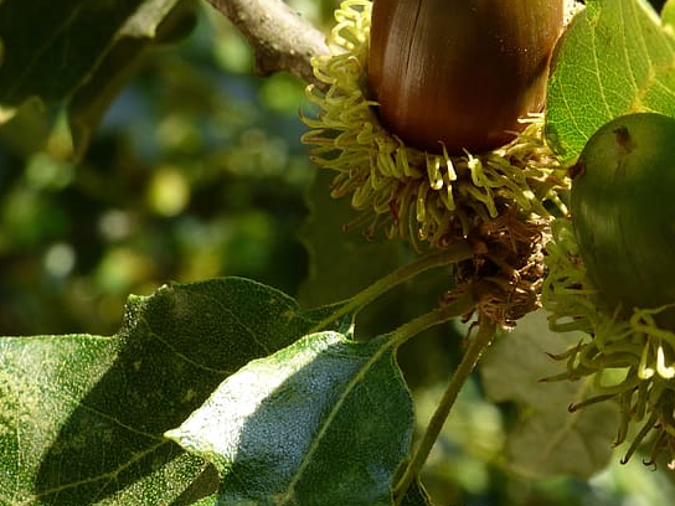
Estimate the actual length of the leaf stem at pixel [446, 406]. (Unit: cm) A rough figure will do.
2 cm.
How far away from the viewer does the leaf stem at pixel [446, 406] sit? (Unit: cm) A rough figure will do.
21 cm.
